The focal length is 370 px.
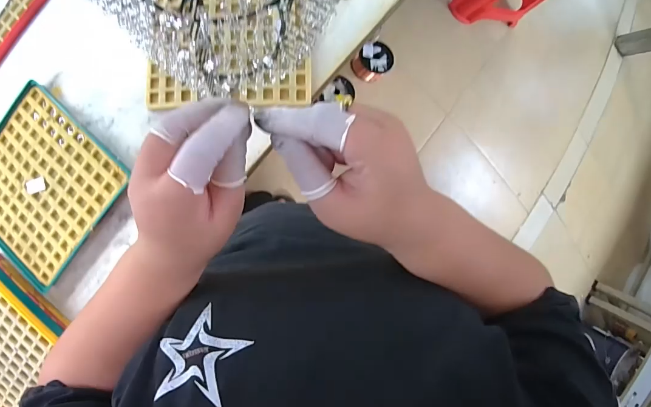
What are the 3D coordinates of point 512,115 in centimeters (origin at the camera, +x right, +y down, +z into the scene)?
(85.6, -40.4, 150.1)

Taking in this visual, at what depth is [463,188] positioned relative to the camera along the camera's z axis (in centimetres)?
146.7

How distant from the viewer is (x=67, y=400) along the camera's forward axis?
0.20 meters

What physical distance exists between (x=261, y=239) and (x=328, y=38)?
39.1 centimetres

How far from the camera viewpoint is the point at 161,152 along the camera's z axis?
0.601 feet

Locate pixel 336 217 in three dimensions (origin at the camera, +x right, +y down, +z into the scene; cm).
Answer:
(0.7, 0.8, 21.9)

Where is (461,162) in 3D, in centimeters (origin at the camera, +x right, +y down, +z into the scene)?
(55.9, -17.4, 145.3)

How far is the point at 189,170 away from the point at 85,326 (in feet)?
0.57

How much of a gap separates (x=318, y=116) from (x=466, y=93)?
4.776 feet

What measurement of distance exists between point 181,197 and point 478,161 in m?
1.50

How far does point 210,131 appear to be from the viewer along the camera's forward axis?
180 millimetres

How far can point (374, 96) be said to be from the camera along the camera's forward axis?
4.606ft

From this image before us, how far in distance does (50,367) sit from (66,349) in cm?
3.0

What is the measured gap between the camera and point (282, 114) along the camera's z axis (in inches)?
7.91

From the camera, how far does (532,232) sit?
155.1 cm

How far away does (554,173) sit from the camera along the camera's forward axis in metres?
1.59

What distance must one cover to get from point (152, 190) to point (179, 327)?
0.323 ft

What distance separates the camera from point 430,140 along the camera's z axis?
1418mm
